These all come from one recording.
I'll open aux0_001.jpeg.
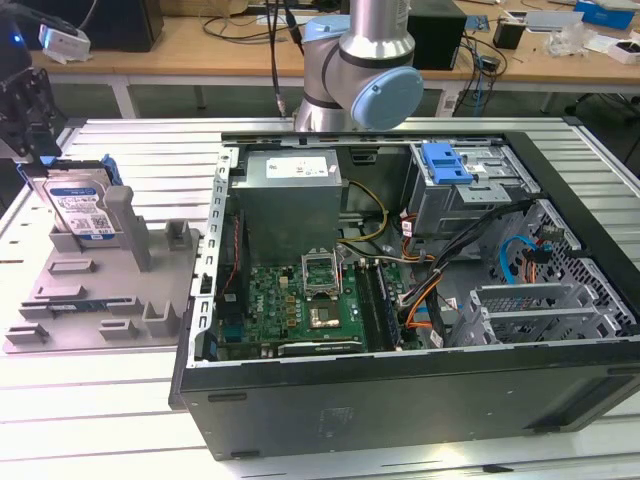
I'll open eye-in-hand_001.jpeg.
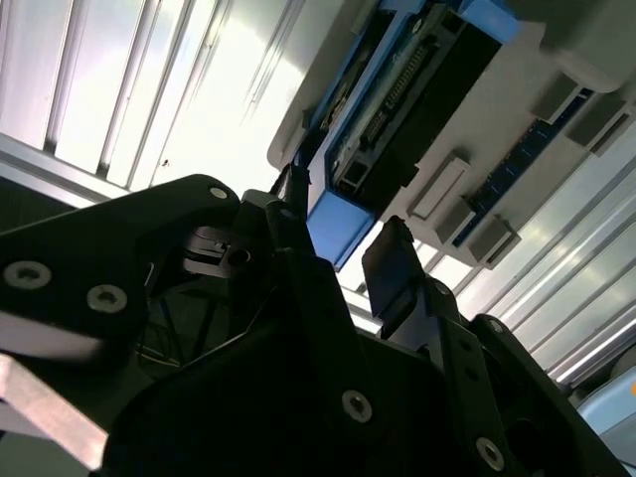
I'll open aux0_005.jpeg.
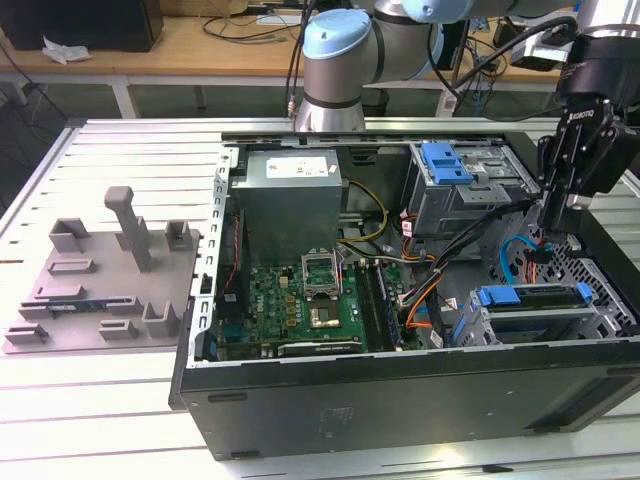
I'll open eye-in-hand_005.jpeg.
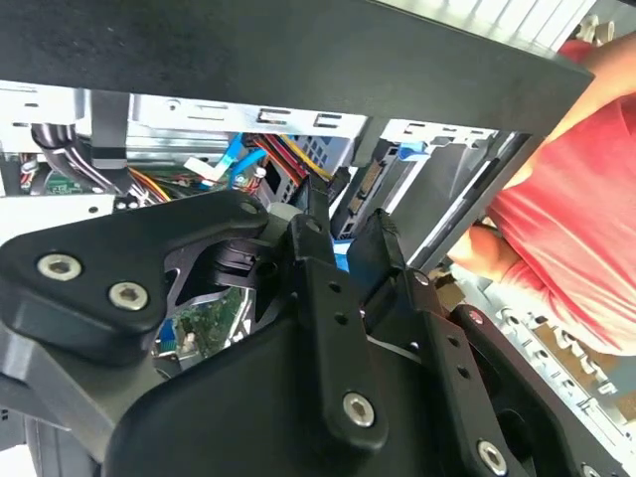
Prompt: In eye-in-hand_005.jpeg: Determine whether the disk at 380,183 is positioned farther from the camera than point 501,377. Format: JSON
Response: {"value": true}

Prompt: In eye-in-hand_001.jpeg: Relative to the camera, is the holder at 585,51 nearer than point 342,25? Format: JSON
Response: {"value": true}

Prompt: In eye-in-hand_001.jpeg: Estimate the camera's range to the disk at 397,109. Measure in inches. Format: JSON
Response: {"value_in": 5.2}

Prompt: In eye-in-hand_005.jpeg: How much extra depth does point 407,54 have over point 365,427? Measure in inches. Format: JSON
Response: {"value_in": 2.8}

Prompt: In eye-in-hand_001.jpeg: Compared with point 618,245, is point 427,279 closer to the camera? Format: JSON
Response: {"value": true}

